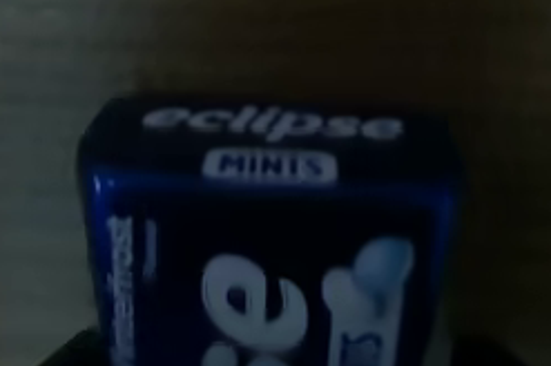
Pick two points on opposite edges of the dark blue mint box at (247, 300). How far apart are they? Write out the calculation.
Real size: about 3.3 cm
Edge pixels: (97, 300), (436, 300)
Size in the image = 436 - 97 = 339 px
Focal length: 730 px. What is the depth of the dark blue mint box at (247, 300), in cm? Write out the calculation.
Depth = focal length * real size / size in the image = 730 * 3.3 / 339 = 7.1 cm
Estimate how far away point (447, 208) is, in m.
0.069
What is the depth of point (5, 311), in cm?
10.1
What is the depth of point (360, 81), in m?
0.088
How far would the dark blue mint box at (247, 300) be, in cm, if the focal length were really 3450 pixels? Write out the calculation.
Depth = focal length * real size / size in the image = 3450 * 3.3 / 339 = 33.6 cm
